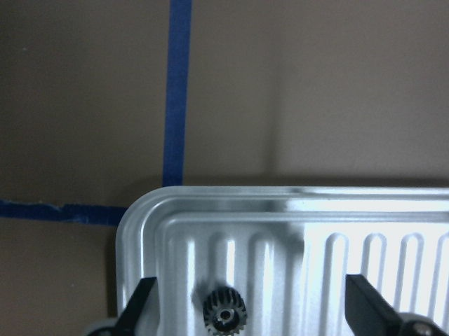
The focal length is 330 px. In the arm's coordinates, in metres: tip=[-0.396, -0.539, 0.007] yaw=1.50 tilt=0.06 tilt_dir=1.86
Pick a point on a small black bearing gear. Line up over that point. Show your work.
Small black bearing gear: at (223, 307)
Spot straight below the gripper: (247, 276)
Error right in the image ≈ -0.013 m
Error up in the image ≈ -0.010 m
Image right, in the arm's axes = (cos(yaw), sin(yaw)) = (cos(1.50), sin(1.50)) = (0.071, 0.997)
Image up, in the arm's axes = (-sin(yaw), cos(yaw)) = (-0.997, 0.071)
Move = error right · image right + error up · image up = -0.013 · (0.071, 0.997) + (-0.010) · (-0.997, 0.071) = (0.009, -0.014) m
New position = tip + move = (-0.396, -0.539) + (0.009, -0.014) = (-0.387, -0.553) m
Length of the move = √(0.009² + (-0.014)²) = 0.017 m
Already lined up (within 0.02 m)? 0.017 < 0.02, so yes
